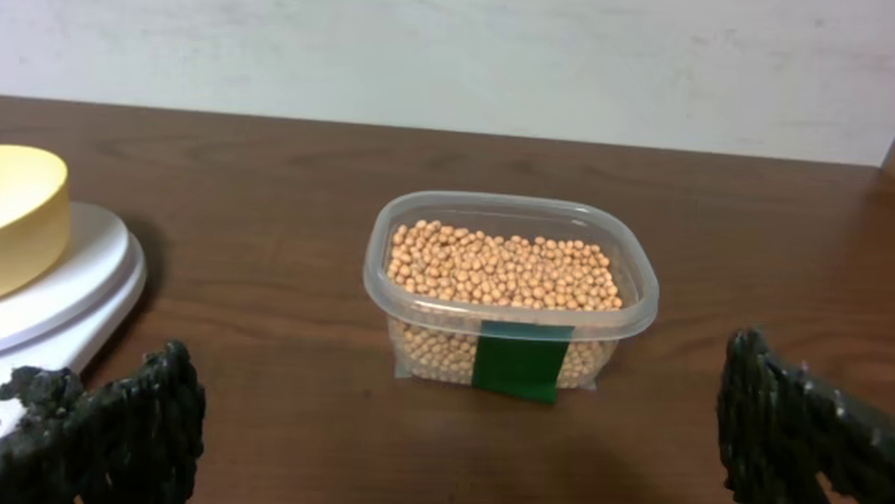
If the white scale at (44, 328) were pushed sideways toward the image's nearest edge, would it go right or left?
left
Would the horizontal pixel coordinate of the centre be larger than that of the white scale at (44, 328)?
yes
